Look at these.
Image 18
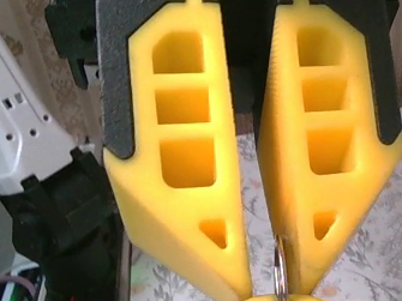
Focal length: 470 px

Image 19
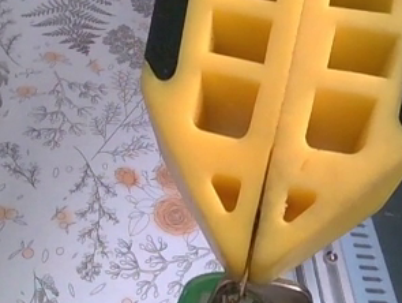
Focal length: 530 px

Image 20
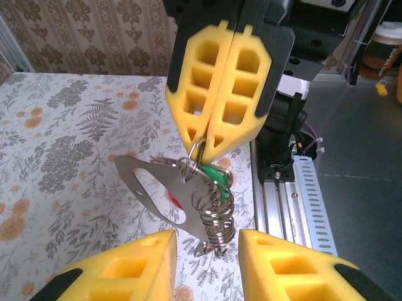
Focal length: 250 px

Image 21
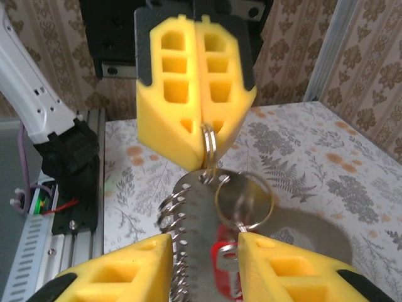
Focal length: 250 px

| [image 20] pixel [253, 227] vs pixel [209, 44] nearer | pixel [209, 44] |
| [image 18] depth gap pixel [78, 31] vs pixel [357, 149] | 38 millimeters |
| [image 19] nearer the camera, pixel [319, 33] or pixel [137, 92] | pixel [319, 33] |
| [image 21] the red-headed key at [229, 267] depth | 104 millimeters |
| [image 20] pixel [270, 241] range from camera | 79 millimeters |
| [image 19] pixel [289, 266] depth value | 95 millimeters |
